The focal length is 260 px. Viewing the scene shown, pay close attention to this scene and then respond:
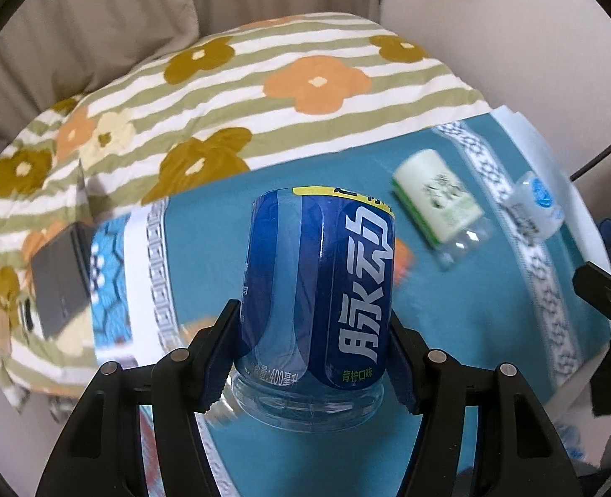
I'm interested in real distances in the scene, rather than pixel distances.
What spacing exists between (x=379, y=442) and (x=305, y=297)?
8.30 inches

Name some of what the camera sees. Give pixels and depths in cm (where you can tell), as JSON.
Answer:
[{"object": "dark phone-like slab", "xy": [60, 284]}, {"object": "teal cloth", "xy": [211, 243], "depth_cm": 25.9}, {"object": "blue-labelled bottle cup", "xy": [320, 293], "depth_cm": 7.9}]

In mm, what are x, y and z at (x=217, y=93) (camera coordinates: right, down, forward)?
(-248, -430, 598)

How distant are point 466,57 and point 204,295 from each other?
1106 mm

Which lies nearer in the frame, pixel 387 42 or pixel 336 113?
pixel 336 113

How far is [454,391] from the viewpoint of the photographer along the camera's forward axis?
0.056 metres

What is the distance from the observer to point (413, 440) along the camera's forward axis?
0.601 feet

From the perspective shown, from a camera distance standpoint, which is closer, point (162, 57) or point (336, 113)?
point (336, 113)

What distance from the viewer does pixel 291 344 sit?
0.078m

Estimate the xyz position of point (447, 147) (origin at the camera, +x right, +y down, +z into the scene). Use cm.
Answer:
(19.6, -13.8, 29.6)

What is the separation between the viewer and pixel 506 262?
0.239m

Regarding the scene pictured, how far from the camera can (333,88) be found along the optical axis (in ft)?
1.938

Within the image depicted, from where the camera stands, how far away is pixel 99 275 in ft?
0.808

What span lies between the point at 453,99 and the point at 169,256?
28.62 inches

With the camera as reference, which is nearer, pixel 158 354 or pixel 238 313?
pixel 238 313

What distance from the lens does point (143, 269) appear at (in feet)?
0.820

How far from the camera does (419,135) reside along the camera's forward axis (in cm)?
31.7

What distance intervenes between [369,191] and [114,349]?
345 millimetres
